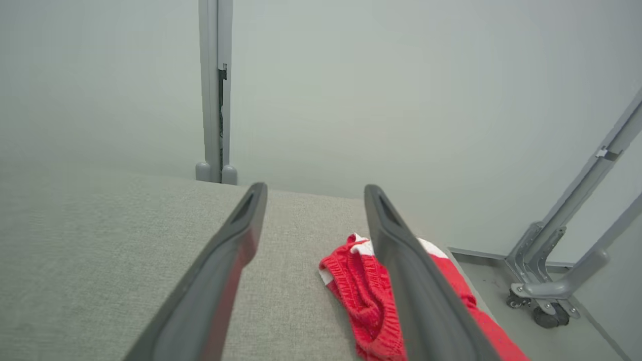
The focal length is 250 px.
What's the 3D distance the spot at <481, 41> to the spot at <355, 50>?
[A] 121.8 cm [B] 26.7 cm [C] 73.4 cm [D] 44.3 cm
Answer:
[B] 26.7 cm
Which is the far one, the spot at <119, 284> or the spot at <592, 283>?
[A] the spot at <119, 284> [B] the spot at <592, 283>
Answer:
[B] the spot at <592, 283>
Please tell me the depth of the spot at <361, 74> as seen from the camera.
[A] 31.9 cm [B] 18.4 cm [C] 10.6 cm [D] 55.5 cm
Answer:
[D] 55.5 cm
